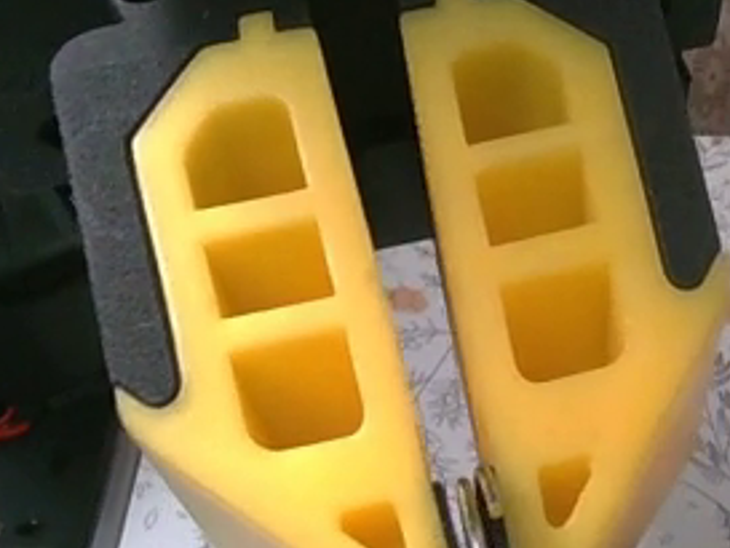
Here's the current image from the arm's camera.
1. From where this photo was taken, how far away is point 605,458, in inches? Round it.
4 in
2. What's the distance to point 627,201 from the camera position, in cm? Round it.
10 cm
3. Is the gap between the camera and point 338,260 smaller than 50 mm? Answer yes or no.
No
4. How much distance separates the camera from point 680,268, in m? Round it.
0.09 m
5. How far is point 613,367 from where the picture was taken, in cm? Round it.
9 cm
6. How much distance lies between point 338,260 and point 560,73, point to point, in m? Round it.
0.03 m
